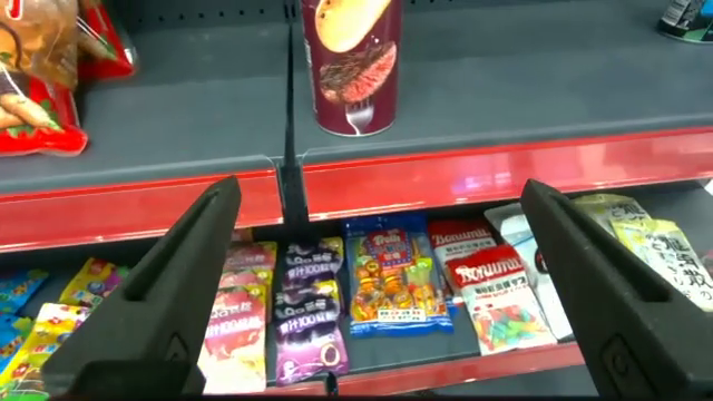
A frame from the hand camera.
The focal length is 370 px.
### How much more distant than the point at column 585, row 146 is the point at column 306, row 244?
Seen from the camera, the point at column 306, row 244 lies further off than the point at column 585, row 146 by about 41.8 cm.

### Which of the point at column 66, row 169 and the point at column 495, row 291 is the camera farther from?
Of the point at column 66, row 169 and the point at column 495, row 291, the one farther from the camera is the point at column 495, row 291.

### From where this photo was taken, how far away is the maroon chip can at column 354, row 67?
Seen from the camera, the maroon chip can at column 354, row 67 lies at a depth of 23.2 cm.

